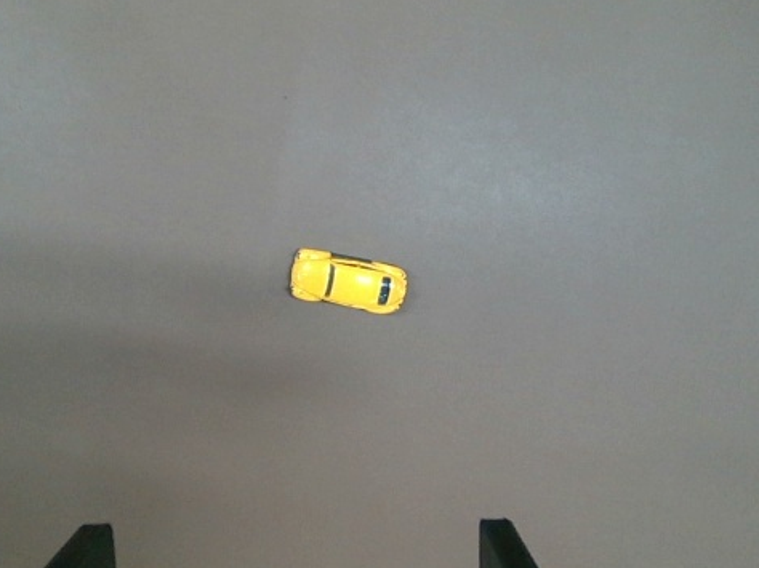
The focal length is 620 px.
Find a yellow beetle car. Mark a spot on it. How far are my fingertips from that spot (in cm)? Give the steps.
Where the fingertips would meet: at (299, 530), depth ~ 16.4 cm
Yellow beetle car: at (324, 277), depth ~ 54.4 cm
Forward = object depth - fingertip depth = 54.4 - 16.4 = 38.0 cm
Right of the fingertips ~ -0.3 cm
Down from the fingertips ~ -8.4 cm
Straight-line distance = sqrt(forward**2 + right**2 + down**2) = sqrt(38.0**2 + (-0.3)**2 + (-8.4)**2) = 38.9 cm
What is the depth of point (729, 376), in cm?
57.8
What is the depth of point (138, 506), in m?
0.62
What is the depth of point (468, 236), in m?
0.57
